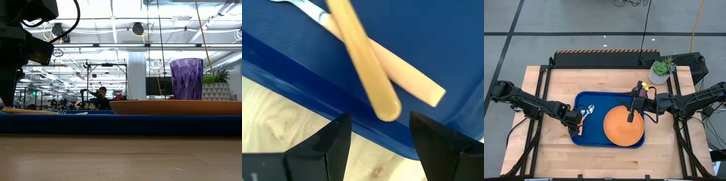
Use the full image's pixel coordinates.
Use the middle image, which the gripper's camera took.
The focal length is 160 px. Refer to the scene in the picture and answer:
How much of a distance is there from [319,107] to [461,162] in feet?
0.30

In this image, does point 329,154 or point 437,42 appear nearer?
point 329,154

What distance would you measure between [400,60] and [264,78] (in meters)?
0.10

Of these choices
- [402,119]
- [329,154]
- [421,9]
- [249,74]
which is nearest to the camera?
[329,154]

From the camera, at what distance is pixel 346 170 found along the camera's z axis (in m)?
0.16

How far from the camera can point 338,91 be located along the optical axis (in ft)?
0.44

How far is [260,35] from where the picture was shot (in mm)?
118

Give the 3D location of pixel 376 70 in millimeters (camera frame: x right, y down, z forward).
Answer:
(9, -14, 109)

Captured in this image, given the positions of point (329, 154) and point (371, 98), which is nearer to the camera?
point (329, 154)

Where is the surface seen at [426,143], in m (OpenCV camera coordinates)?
(0.032, 0.027, 0.082)

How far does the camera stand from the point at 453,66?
0.15 m

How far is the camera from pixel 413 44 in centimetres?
13.9

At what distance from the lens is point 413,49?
140mm

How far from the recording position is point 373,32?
130mm

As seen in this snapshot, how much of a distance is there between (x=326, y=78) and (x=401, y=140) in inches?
3.28

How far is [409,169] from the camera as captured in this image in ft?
0.57

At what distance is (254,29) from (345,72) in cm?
7.1
